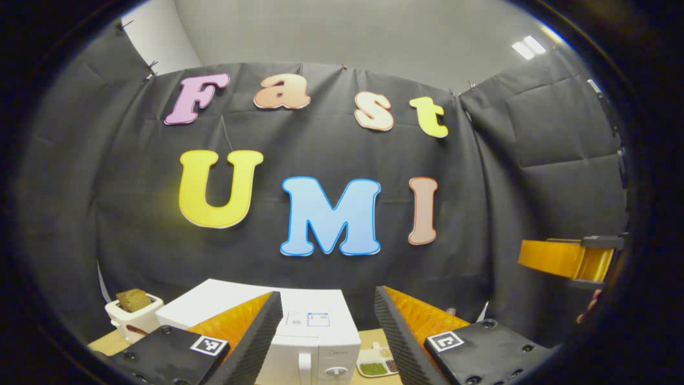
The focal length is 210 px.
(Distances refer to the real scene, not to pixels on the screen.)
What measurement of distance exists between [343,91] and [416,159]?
1.590ft

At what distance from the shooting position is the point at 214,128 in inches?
27.45

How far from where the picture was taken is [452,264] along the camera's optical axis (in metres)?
0.78

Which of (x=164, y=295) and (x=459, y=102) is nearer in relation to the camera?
(x=164, y=295)

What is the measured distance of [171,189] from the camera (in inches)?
23.40

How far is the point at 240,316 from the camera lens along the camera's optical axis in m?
0.09

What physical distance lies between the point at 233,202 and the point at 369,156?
1.815ft

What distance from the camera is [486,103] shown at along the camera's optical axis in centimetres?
86.9

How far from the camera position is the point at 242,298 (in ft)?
1.42

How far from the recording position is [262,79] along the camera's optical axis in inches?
31.46

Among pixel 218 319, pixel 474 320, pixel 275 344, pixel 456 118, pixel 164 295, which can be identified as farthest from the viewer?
pixel 456 118

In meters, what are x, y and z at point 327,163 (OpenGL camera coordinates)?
(-0.052, 0.124, -0.769)

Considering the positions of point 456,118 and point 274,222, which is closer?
point 274,222

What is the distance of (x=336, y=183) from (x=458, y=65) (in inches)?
61.78

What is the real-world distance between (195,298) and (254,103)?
85.4cm

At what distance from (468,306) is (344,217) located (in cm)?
81.3

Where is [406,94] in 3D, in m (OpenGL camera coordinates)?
(0.348, 0.586, -0.943)

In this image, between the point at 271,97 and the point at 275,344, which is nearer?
the point at 275,344

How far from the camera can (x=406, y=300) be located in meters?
0.11

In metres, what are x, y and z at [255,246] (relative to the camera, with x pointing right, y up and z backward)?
(-0.301, -0.215, -0.656)

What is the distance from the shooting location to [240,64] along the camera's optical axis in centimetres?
79.8

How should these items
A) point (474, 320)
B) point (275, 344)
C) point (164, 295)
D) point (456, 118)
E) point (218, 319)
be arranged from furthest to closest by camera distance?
point (456, 118) → point (474, 320) → point (164, 295) → point (275, 344) → point (218, 319)

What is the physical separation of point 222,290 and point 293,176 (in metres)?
0.50
